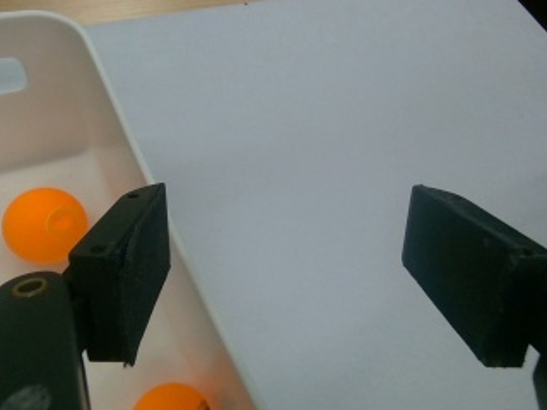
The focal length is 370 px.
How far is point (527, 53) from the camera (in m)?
0.444
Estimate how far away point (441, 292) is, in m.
0.089
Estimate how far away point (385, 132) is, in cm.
32.8
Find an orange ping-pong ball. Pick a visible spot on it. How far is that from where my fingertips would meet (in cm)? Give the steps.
Where the fingertips would meet: at (282, 211), depth ~ 11.2 cm
Orange ping-pong ball: at (45, 217), depth ~ 19.5 cm
Ahead = object depth - fingertip depth = 19.5 - 11.2 = 8.3 cm
Right of the fingertips ~ -11.8 cm
Down from the fingertips ~ 0.5 cm
Total distance = sqrt(ahead**2 + right**2 + down**2) = sqrt(8.3**2 + (-11.8)**2 + 0.5**2) = 14.4 cm
